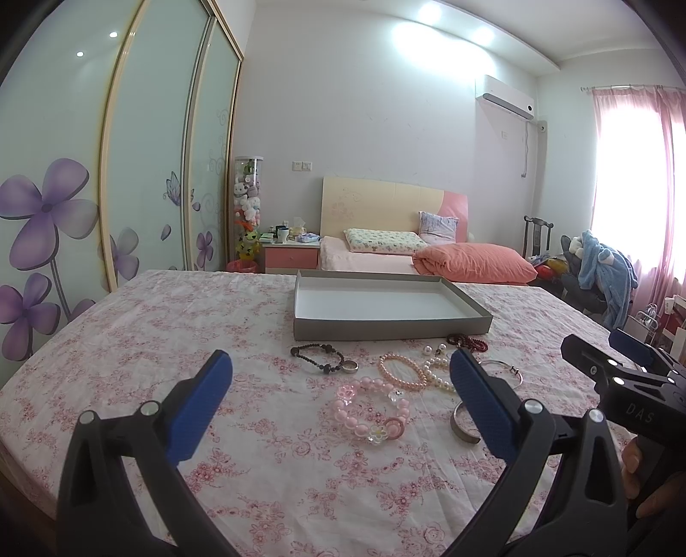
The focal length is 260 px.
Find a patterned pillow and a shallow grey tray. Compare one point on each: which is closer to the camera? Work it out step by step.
Patterned pillow: at (363, 240), depth ≈ 205.4 cm
Shallow grey tray: at (337, 306), depth ≈ 46.2 cm
Depths: 46.2 < 205.4
Closer to the camera: shallow grey tray
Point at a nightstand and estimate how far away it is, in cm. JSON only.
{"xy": [291, 256], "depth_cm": 212.1}
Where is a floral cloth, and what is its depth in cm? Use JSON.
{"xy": [287, 482], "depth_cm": 15.7}
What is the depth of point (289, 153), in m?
2.161
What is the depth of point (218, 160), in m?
1.837
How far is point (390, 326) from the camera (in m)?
0.364
